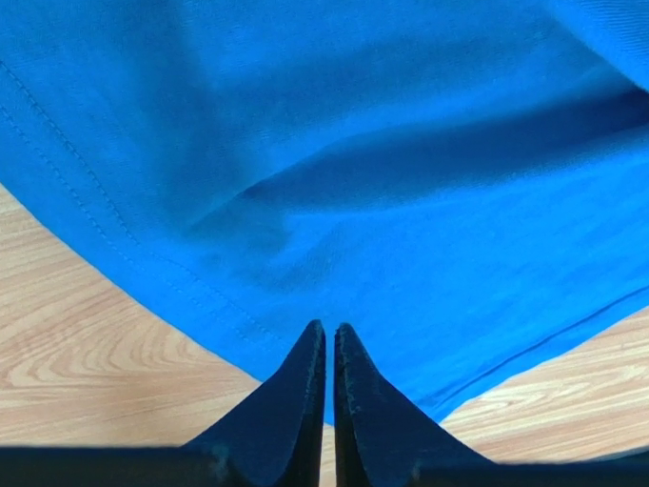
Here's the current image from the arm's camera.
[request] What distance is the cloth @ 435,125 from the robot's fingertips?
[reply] 5.7 cm
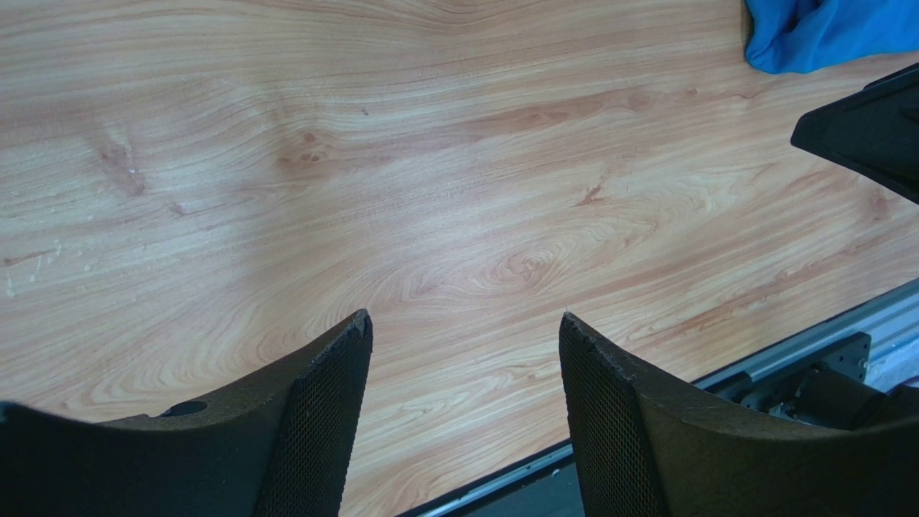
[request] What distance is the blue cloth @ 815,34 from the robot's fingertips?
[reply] 35.5 cm
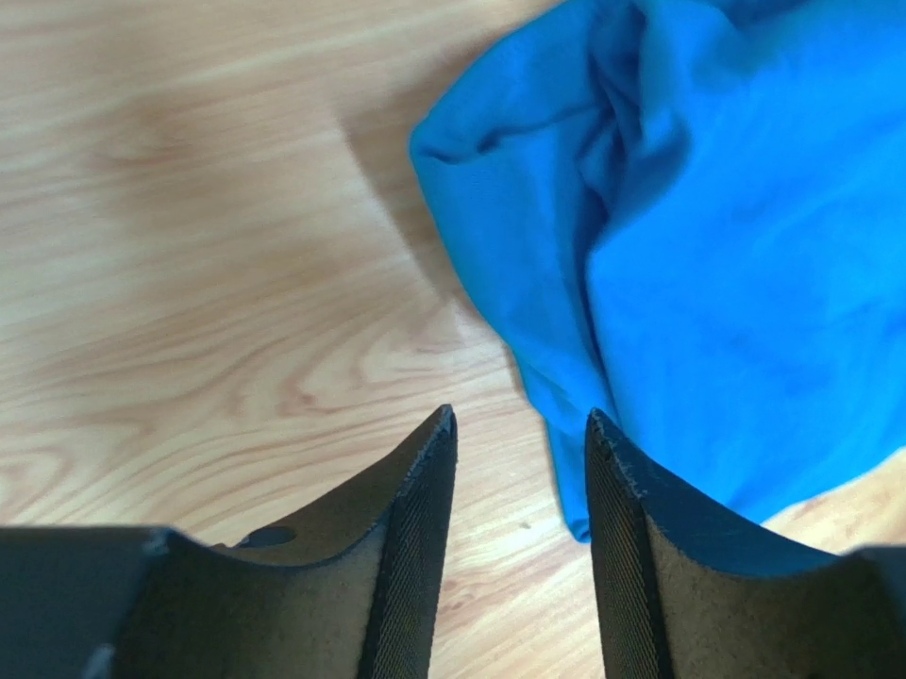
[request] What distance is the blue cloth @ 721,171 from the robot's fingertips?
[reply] 8.7 cm
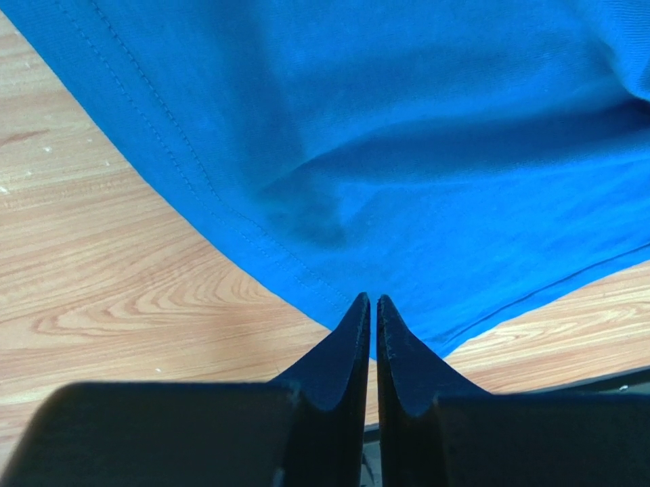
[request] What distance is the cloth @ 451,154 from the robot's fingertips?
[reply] 5.7 cm
